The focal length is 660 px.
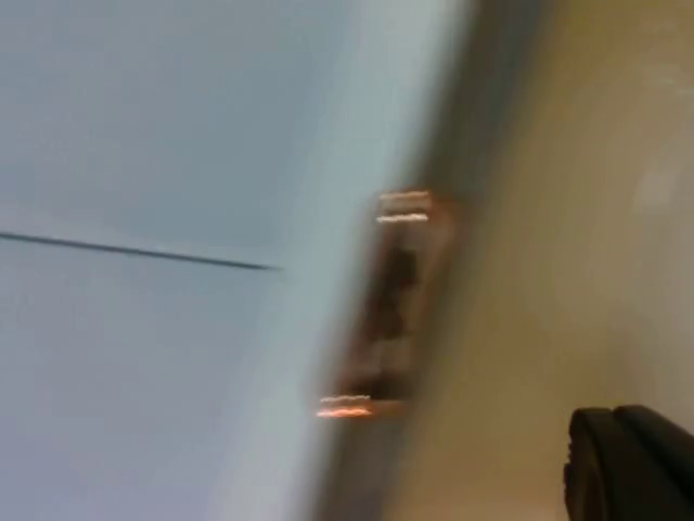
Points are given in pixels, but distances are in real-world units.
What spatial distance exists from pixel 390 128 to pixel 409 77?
39mm

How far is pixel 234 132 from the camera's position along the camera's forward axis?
0.423 metres

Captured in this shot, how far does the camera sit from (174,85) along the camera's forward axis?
39.4 centimetres

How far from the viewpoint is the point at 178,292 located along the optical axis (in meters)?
0.429

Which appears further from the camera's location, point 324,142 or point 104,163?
point 324,142

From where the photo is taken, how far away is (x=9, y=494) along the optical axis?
0.401 meters

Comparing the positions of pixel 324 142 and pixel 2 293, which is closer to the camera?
pixel 2 293

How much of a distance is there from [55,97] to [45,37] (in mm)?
30

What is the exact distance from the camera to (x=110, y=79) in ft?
1.223

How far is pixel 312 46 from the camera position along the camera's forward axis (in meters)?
0.438

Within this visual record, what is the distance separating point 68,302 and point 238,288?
0.108 m

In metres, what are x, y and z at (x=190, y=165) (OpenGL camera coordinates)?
(-0.099, 0.066, -0.412)

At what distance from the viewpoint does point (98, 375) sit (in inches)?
16.29

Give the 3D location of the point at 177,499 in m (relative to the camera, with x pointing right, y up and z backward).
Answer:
(-0.122, -0.160, -0.471)

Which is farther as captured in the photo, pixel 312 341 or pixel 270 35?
pixel 312 341

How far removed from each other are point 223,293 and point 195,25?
0.553ft

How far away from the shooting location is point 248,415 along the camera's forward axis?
1.601 feet

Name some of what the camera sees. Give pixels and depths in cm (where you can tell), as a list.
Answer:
- grey wall (162, 163): 40.2 cm
- hinge-like fitting (385, 305)
